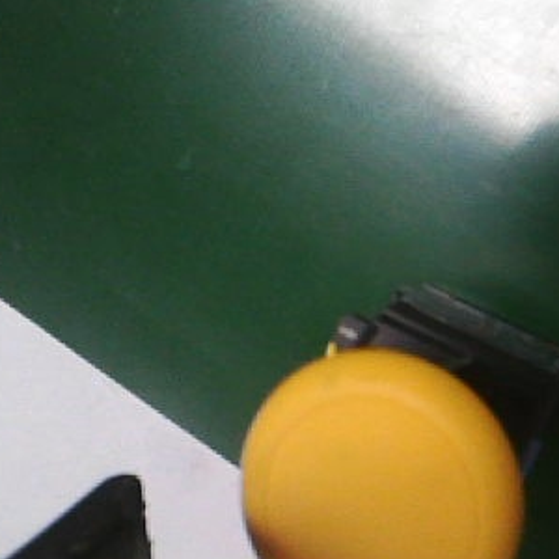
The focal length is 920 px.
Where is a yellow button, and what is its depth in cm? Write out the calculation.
Location: (379, 470)
Endpoints: (245, 494), (522, 494)
Size in pixels = 522 - 245 = 277 px
Physical size ~ 3.4 cm
Distance from the camera = focal length * physical size / size in pixels = 920 * 3.4 / 277 = 11.3 cm
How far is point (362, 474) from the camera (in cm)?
10.9
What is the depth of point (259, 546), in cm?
11.5
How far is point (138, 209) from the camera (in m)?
0.20
